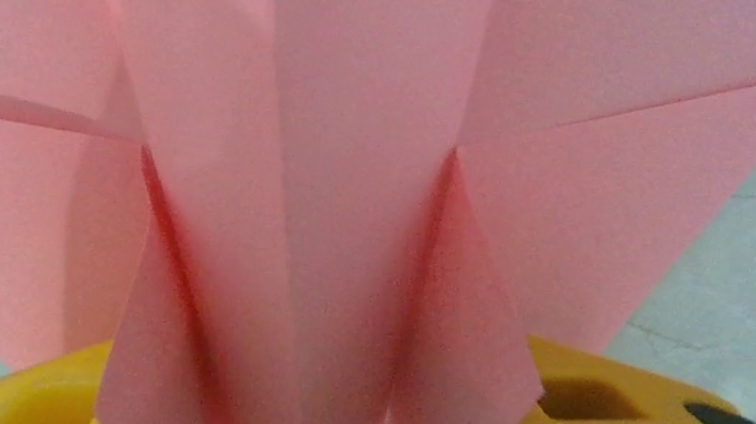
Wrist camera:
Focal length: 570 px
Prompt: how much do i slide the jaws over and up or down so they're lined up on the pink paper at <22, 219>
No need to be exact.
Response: left by 5 cm and up by 2 cm

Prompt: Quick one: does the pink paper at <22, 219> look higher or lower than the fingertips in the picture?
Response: higher

